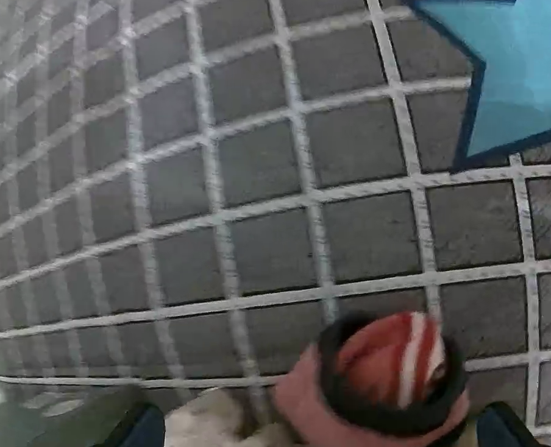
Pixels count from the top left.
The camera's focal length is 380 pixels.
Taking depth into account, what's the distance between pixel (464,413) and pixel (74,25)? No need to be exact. 32 cm
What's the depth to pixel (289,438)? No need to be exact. 15 cm
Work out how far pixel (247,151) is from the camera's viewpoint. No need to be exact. 16 cm
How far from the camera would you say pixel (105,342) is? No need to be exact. 20 cm
